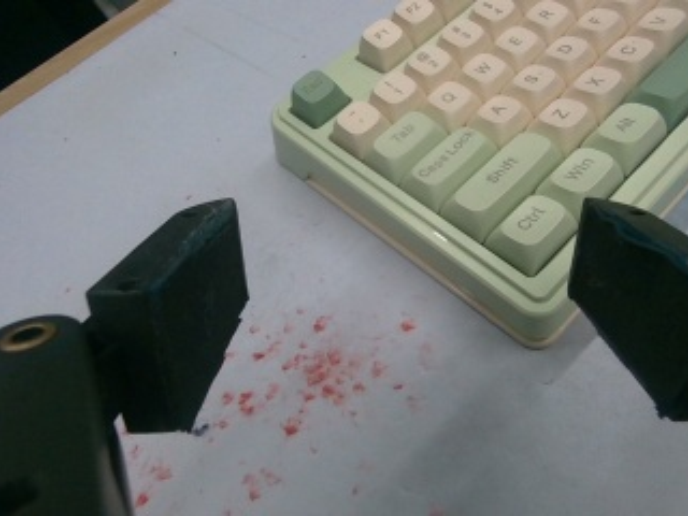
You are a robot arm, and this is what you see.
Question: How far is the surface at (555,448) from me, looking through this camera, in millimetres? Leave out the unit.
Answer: 124

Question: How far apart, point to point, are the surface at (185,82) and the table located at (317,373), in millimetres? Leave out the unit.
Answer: 220

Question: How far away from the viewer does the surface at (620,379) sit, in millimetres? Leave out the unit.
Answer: 127

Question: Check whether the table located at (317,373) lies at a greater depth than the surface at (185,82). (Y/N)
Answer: N.

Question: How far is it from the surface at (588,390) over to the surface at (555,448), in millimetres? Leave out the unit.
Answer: 19

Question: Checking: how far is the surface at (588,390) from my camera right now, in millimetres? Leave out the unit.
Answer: 129

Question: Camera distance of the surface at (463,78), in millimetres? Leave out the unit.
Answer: 172

